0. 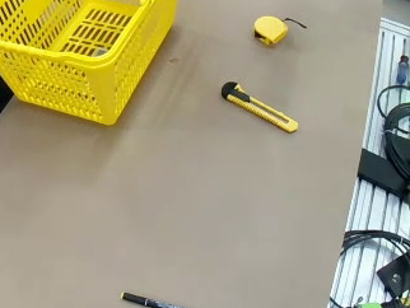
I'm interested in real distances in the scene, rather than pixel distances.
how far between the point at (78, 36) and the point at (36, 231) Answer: 39.9 centimetres
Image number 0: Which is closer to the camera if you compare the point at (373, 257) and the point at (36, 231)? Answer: The point at (36, 231)
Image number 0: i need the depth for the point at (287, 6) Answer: 92.2 centimetres
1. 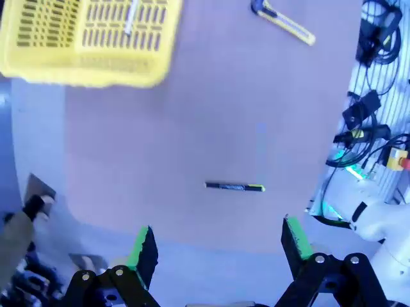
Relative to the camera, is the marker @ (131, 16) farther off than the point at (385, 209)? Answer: No
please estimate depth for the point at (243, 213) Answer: 53.1 centimetres
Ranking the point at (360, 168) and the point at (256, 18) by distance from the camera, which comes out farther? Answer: The point at (360, 168)
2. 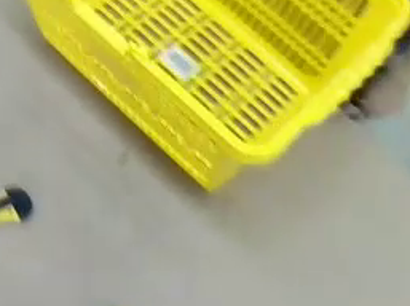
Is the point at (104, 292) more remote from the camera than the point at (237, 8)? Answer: No
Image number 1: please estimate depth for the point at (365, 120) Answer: 58.9 centimetres
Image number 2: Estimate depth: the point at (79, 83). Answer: 64.8 centimetres
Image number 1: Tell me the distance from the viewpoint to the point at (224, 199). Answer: 51.5 centimetres
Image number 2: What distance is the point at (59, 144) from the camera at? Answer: 61.4 centimetres
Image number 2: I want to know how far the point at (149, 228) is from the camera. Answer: 59.2 centimetres
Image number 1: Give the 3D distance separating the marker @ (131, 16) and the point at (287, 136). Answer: 39.2 centimetres
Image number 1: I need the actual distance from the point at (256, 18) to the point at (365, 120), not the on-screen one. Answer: 47.5 centimetres
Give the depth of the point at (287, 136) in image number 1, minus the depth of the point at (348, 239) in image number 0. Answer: -31.6 centimetres
